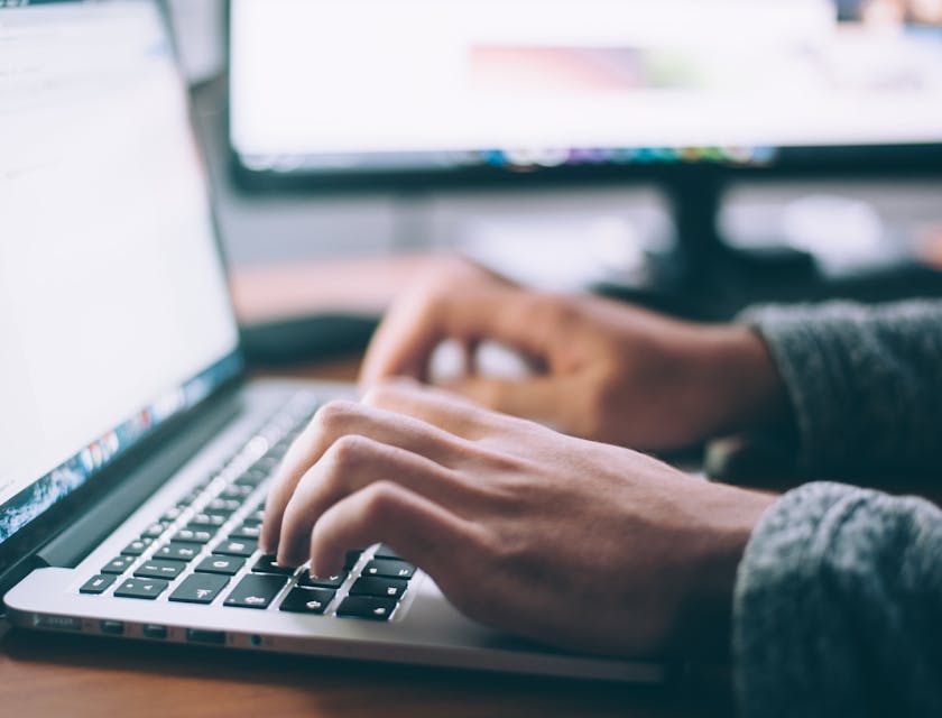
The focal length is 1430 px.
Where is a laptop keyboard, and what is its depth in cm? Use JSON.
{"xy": [230, 548], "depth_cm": 51.2}
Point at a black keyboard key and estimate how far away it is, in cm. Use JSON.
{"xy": [256, 591], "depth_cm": 48.4}
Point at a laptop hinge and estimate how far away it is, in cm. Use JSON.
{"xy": [138, 486], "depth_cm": 57.2}
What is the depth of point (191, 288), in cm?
67.8
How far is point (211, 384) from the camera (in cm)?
68.0
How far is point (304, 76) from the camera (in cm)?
81.9
